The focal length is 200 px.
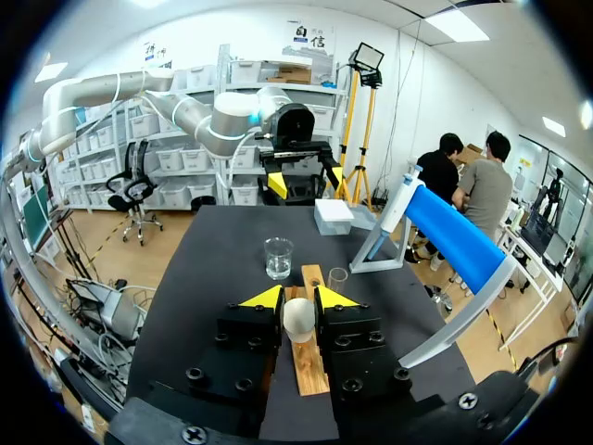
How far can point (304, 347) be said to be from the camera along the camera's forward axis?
0.289 meters

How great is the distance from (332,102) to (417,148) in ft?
4.769

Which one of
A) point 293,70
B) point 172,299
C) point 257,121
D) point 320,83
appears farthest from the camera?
point 320,83

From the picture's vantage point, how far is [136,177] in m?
1.395

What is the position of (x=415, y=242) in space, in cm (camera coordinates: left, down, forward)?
(-121.6, 26.6, 180.5)

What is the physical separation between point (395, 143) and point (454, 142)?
3.958 feet

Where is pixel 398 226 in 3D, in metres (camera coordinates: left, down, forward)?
(-1.215, 0.116, 2.205)

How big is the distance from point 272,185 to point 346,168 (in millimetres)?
2263

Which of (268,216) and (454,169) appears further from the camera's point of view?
(454,169)

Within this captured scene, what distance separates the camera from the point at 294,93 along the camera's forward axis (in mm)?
1827

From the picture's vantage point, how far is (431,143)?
91.95 inches

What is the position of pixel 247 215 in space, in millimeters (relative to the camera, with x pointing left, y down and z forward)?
(190, -6, 688)

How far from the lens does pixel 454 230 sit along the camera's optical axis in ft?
0.764

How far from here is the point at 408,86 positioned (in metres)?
1.902

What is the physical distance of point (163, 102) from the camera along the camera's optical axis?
42.3 cm

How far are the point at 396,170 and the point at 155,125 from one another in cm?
308.5

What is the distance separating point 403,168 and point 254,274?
274.7 cm

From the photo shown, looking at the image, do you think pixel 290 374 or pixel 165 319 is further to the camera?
pixel 165 319

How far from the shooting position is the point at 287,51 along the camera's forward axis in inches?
63.86

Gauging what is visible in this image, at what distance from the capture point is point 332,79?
1.845m

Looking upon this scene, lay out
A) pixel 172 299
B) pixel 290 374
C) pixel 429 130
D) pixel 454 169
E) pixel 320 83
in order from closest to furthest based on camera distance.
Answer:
pixel 290 374
pixel 172 299
pixel 454 169
pixel 320 83
pixel 429 130

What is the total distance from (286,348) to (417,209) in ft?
1.163

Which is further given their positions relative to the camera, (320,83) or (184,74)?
(320,83)
